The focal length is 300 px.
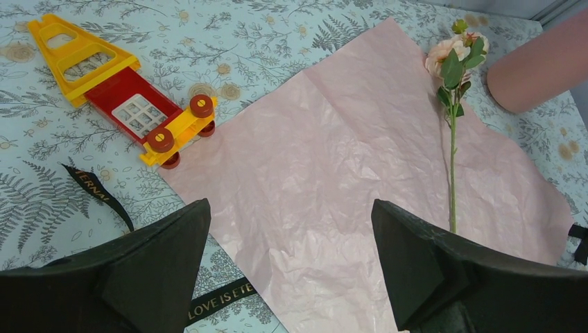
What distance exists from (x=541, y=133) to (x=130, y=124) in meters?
0.784

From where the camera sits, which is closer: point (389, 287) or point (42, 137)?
point (389, 287)

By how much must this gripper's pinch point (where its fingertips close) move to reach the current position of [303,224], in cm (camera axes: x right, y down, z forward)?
(1.3, 5.7, 26.1)

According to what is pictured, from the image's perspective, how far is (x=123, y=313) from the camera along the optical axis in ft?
0.243

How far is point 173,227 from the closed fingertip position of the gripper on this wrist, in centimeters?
6.1

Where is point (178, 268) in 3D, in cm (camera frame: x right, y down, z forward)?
(-4.3, 3.6, 10.8)

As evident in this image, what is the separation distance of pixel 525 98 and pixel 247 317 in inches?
25.07

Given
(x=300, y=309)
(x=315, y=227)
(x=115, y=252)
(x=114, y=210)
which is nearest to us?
(x=115, y=252)

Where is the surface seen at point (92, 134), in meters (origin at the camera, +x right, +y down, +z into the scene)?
(-0.251, -0.043, 0.365)

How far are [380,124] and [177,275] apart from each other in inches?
17.81

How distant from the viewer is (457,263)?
0.236ft

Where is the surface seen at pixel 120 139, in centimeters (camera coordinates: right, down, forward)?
(-22.1, -3.8, 37.3)

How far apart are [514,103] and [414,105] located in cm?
22.7

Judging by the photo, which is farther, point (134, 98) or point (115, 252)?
point (134, 98)

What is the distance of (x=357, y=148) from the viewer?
0.473 metres

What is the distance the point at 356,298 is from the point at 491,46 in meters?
0.643

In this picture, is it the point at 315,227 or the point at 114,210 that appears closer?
the point at 114,210

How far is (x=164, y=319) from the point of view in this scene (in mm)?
97

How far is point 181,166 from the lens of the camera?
1.263ft

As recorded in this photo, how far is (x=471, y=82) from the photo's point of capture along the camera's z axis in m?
0.615

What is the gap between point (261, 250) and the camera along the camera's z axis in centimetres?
38.2

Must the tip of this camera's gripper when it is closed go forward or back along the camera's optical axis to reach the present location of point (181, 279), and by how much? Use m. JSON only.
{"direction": "back", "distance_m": 0.038}

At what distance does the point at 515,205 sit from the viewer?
53.2cm

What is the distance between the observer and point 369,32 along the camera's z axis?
565 mm

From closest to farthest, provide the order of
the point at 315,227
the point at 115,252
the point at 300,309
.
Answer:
the point at 115,252
the point at 300,309
the point at 315,227

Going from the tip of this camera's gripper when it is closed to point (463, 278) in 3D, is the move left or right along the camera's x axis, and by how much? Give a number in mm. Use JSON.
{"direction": "right", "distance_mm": 41}

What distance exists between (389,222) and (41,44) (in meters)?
0.465
